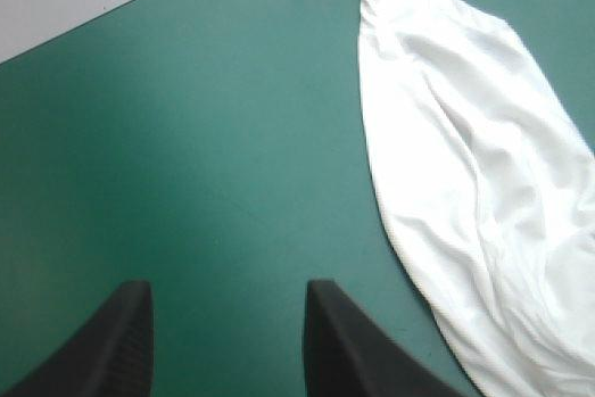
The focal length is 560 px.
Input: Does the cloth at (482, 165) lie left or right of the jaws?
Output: Right.
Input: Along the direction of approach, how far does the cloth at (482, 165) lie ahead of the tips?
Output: 316 mm.
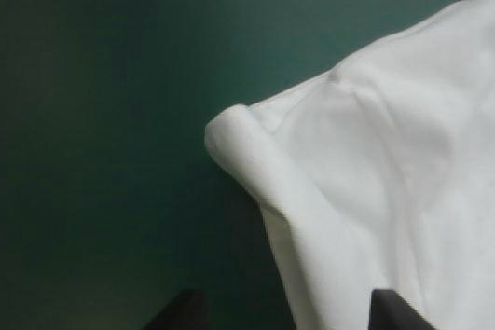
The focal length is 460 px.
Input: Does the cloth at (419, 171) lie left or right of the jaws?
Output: Right.
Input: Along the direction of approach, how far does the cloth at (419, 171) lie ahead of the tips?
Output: 118 mm.
